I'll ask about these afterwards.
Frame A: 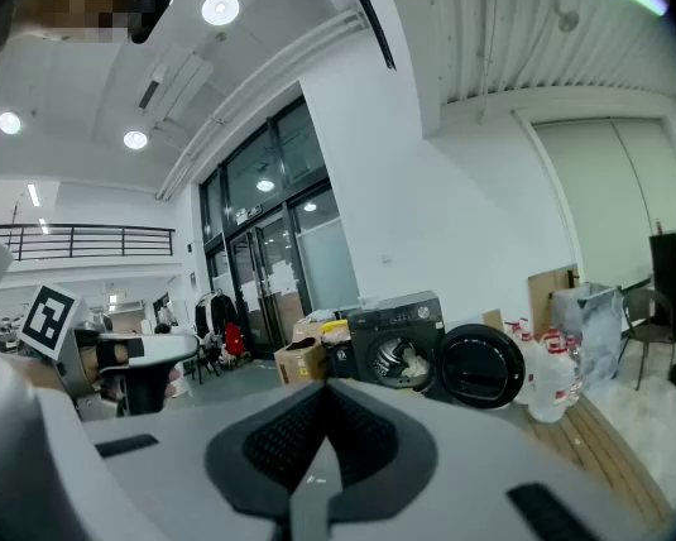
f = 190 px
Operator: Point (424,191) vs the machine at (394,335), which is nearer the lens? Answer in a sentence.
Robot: For point (424,191) versus the machine at (394,335), closer to the camera is the machine at (394,335).
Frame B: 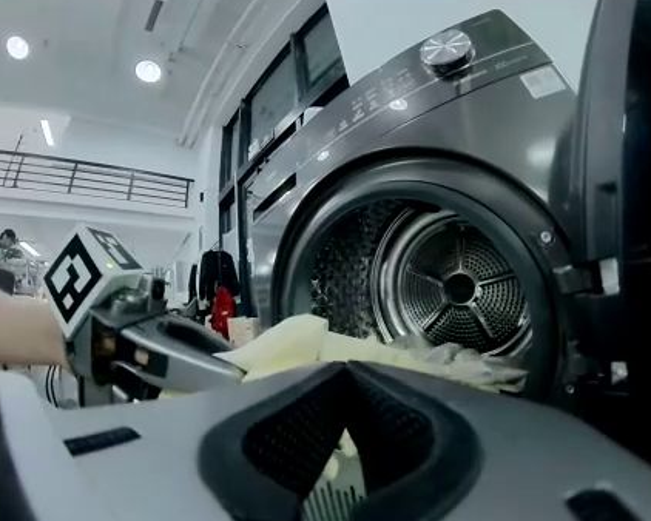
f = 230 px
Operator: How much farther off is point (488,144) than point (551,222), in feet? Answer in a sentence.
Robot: The offset in depth of point (488,144) relative to point (551,222) is 0.1 feet.
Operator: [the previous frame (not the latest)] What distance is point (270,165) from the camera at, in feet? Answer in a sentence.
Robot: The depth of point (270,165) is 10.6 feet.
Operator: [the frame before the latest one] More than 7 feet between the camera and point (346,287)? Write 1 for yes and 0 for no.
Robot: 1
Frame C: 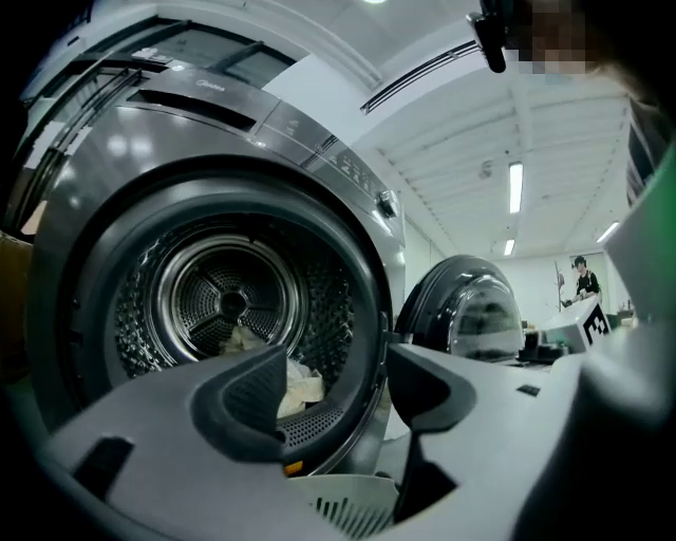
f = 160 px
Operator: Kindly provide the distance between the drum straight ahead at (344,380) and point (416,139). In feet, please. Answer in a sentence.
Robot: The distance from the drum straight ahead at (344,380) to point (416,139) is 8.2 feet.
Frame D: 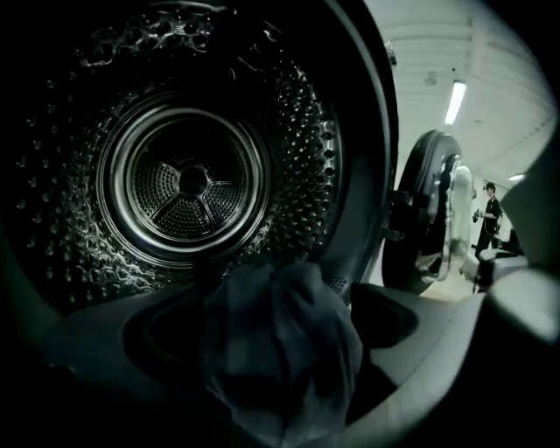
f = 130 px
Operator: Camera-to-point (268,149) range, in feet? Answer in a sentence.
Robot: The depth at point (268,149) is 1.5 feet.
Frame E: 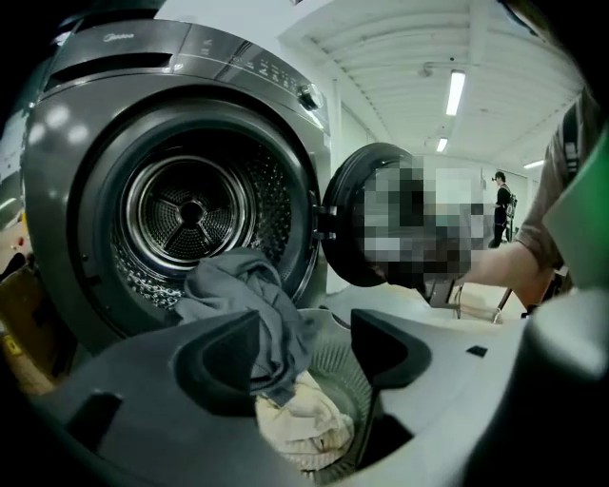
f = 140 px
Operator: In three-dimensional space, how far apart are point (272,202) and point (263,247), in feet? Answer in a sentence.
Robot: Point (263,247) lies at a distance from point (272,202) of about 0.7 feet.
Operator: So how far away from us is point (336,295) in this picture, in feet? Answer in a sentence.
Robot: The distance from the camera to point (336,295) comes out to 2.5 feet.
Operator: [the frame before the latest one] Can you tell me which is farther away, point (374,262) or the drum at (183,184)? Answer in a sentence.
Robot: Measured from the camera, the farther of point (374,262) and the drum at (183,184) is the drum at (183,184).
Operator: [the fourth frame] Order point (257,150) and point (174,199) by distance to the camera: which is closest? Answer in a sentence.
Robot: Weighing point (257,150) against point (174,199) for camera distance, the nearer is point (174,199).
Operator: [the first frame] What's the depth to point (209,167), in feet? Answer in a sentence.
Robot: The distance between the lens and point (209,167) is 12.5 feet.
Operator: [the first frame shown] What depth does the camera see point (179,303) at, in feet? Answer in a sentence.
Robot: Measured from the camera, point (179,303) is 12.5 feet away.
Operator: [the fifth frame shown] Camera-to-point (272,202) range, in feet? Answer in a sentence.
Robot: From where the picture was taken, point (272,202) is about 1.9 feet away.
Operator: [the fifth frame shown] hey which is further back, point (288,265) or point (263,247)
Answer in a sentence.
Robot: Between point (263,247) and point (288,265), the one that lies farther from the camera is point (263,247).
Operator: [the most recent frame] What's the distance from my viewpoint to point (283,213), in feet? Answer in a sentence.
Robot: Point (283,213) sits 1.8 feet from the camera.
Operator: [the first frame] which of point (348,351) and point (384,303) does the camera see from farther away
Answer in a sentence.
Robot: Seen from the camera, of point (348,351) and point (384,303) the further one is point (348,351).
